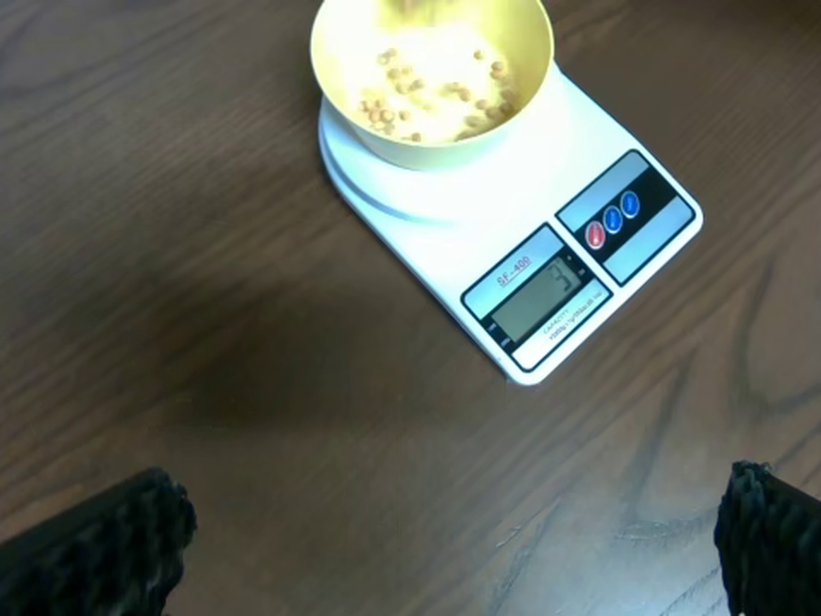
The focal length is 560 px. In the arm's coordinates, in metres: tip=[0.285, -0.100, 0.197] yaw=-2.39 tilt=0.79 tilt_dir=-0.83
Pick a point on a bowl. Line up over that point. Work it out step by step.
Bowl: pixel (337, 40)
Spot straight below the gripper: (450, 501)
Offset right in the image ≈ -0.061 m
Offset up in the image ≈ 0.224 m
Image right, in the arm's axes = (cos(yaw), sin(yaw)) = (cos(-2.39), sin(-2.39)) = (-0.731, -0.683)
Image up, in the arm's axes = (-sin(yaw), cos(yaw)) = (0.683, -0.731)
Move = offset right · image right + offset up · image up = -0.061 · (-0.731, -0.683) + 0.224 · (0.683, -0.731) = (0.198, -0.122) m
Goal = tip + move = (0.285, -0.100) + (0.198, -0.122) = (0.483, -0.222) m
Length of the move = √(0.198² + (-0.122)²) = 0.233 m
Already lined up (within 0.02 m)? 0.233 ≥ 0.02, so no
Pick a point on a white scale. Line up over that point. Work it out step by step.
White scale: pixel (534, 231)
Spot straight below the gripper: (450, 501)
Offset right in the image ≈ 0.045 m
Offset up in the image ≈ 0.142 m
Image right, in the arm's axes = (cos(yaw), sin(yaw)) = (cos(-2.39), sin(-2.39)) = (-0.731, -0.683)
Image up, in the arm's axes = (-sin(yaw), cos(yaw)) = (0.683, -0.731)
Move = offset right · image right + offset up · image up = 0.045 · (-0.731, -0.683) + 0.142 · (0.683, -0.731) = (0.064, -0.135) m
Goal = tip + move = (0.285, -0.100) + (0.064, -0.135) = (0.349, -0.235) m
Length of the move = √(0.064² + (-0.135)²) = 0.149 m
Already lined up (within 0.02 m)? 0.149 ≥ 0.02, so no
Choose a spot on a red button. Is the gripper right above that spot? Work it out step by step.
Red button: pixel (596, 231)
Spot straight below the gripper: (450, 501)
Offset right in the image ≈ 0.081 m
Offset up in the image ≈ 0.144 m
Image right, in the arm's axes = (cos(yaw), sin(yaw)) = (cos(-2.39), sin(-2.39)) = (-0.731, -0.683)
Image up, in the arm's axes = (-sin(yaw), cos(yaw)) = (0.683, -0.731)
Move = offset right · image right + offset up · image up = 0.081 · (-0.731, -0.683) + 0.144 · (0.683, -0.731) = (0.039, -0.161) m
Goal = tip + move = (0.285, -0.100) + (0.039, -0.161) = (0.324, -0.261) m
Length of the move = √(0.039² + (-0.161)²) = 0.166 m
Lined up (within 0.02 m)? 0.166 ≥ 0.02, so no
